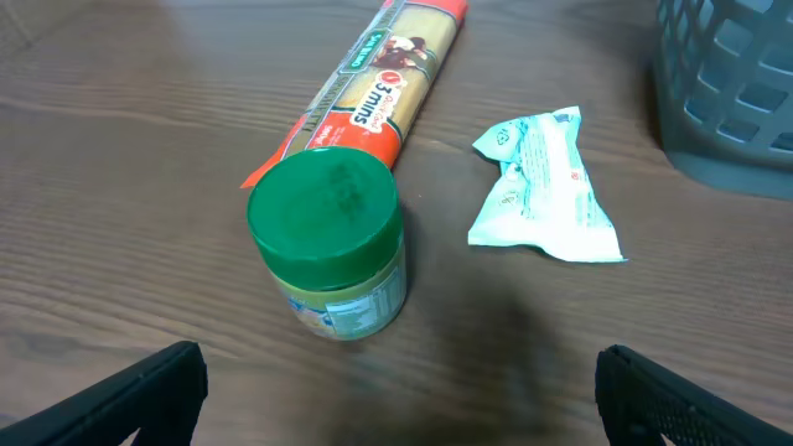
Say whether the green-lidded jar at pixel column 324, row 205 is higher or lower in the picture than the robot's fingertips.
Higher

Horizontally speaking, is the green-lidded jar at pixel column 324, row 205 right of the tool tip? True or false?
False

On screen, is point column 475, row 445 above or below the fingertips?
Below

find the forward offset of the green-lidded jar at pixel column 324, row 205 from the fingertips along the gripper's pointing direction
8.6 cm

